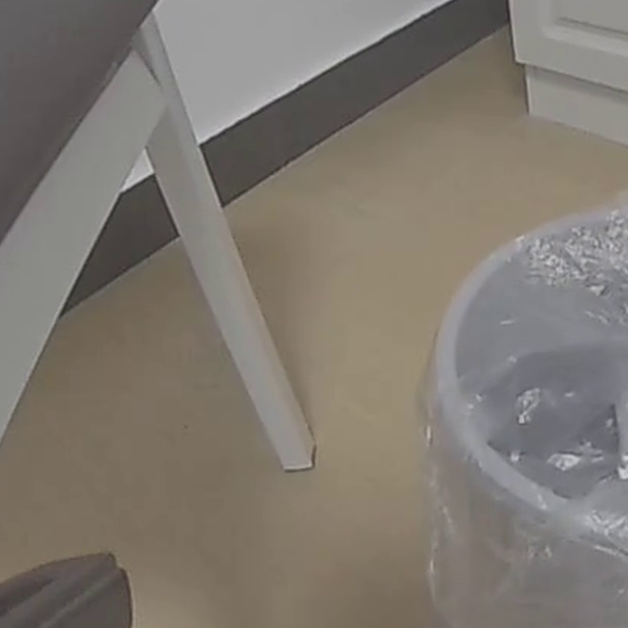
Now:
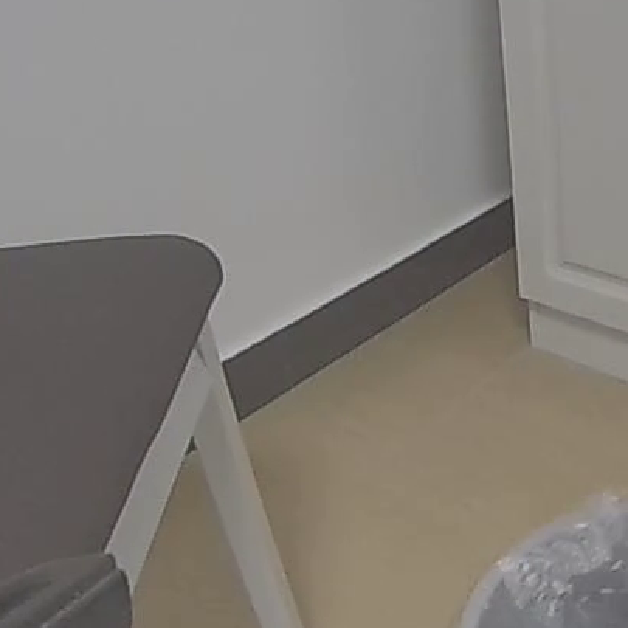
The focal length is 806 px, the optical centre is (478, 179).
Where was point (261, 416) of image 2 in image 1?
[248, 197]
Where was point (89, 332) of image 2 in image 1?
[16, 29]
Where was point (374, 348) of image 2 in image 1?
[367, 124]
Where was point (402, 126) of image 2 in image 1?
out of view
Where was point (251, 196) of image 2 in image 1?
out of view
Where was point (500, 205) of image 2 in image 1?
out of view
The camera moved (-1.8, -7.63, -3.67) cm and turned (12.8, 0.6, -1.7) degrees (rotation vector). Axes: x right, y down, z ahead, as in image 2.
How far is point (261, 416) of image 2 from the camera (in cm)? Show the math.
Match in image 1: (248, 197)
Lens distortion: too large to triangulate
Estimated depth ≈ 100.9 cm
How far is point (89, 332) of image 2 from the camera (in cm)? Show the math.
Match in image 1: (16, 29)
Lens distortion: too large to triangulate
Estimated depth ≈ 37.6 cm
